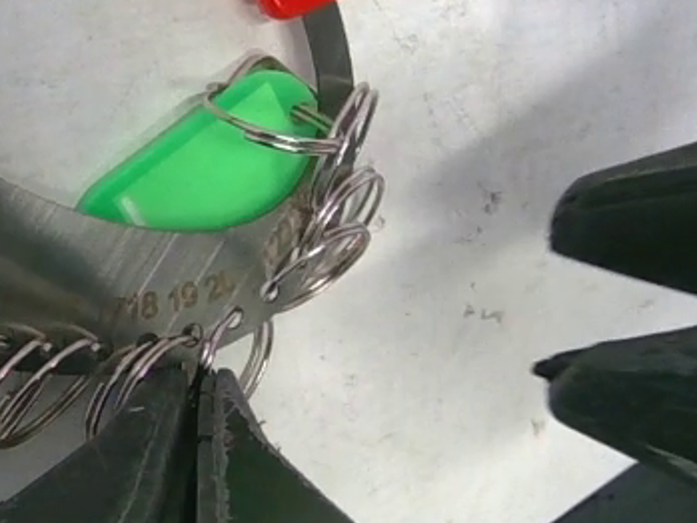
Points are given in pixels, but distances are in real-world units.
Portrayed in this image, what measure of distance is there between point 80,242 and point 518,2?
0.343ft

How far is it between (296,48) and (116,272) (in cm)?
4.9

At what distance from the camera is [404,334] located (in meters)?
0.189

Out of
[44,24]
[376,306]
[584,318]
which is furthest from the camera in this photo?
[584,318]

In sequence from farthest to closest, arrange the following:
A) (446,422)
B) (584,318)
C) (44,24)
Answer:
1. (584,318)
2. (446,422)
3. (44,24)

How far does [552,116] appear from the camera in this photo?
20.2 cm

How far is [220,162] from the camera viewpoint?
0.464 feet

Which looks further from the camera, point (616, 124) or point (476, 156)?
point (616, 124)

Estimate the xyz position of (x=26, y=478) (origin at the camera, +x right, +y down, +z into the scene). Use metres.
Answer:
(-0.053, 0.036, 0.137)

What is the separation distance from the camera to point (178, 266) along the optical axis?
0.474 ft

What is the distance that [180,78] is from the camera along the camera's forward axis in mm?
135

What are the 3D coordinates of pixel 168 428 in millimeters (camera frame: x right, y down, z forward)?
(-23, 21, 109)

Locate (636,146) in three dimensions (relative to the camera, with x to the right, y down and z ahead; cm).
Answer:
(7.1, -2.9, 22.9)

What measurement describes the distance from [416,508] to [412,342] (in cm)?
4.6

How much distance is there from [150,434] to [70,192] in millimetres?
43

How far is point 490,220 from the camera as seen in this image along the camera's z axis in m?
0.198

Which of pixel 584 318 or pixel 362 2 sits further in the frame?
pixel 584 318

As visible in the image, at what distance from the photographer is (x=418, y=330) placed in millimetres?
191

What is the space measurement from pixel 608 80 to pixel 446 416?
87 millimetres

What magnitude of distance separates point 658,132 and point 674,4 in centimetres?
3.1

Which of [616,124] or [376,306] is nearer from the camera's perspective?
[376,306]

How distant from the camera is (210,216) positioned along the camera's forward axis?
14.4 cm

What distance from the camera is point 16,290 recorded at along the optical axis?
4.96 inches
